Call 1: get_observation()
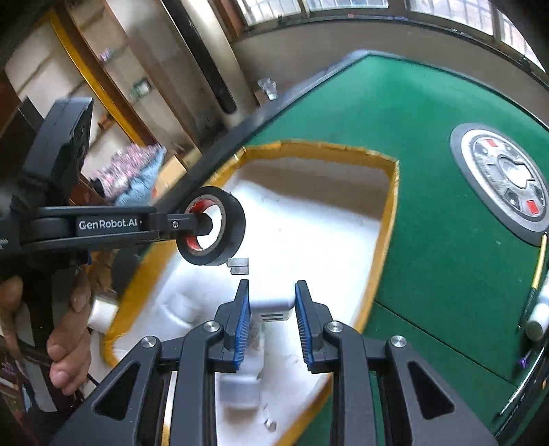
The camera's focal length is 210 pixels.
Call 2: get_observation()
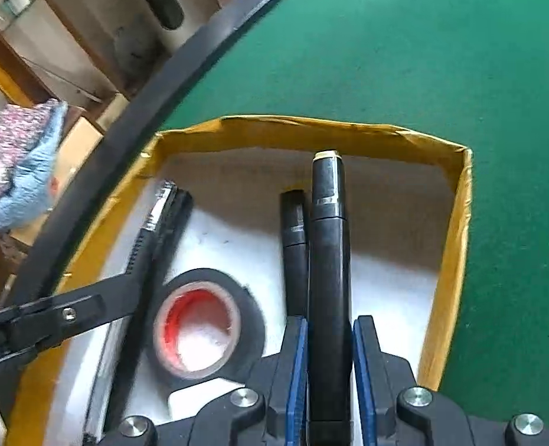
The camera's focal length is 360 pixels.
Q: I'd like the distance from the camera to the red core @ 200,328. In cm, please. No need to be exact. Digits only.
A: 17
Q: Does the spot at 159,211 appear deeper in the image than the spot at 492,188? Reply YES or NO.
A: YES.
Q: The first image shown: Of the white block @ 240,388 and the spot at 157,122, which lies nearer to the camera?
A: white block @ 240,388
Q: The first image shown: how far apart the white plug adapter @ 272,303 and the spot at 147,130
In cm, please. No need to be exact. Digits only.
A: 183
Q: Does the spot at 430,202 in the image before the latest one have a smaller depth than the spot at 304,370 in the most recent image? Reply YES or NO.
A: NO.
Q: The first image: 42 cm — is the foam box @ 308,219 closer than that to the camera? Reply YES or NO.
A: YES.
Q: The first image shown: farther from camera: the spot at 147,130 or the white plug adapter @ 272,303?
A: spot at 147,130
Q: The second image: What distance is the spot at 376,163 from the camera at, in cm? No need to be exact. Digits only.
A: 17
